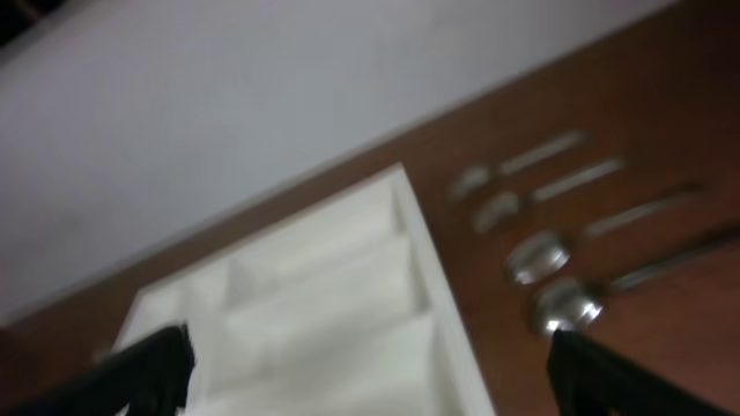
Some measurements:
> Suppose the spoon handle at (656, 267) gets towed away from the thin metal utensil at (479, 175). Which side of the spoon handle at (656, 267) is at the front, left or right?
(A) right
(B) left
A
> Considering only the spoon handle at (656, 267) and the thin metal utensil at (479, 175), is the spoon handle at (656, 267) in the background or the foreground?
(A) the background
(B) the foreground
B
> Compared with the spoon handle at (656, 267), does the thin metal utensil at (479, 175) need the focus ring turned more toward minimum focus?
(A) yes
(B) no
B
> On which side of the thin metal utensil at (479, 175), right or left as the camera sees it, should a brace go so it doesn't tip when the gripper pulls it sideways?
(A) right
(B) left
B
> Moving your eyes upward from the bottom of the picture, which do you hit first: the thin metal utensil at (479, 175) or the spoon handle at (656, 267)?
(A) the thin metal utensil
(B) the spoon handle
B
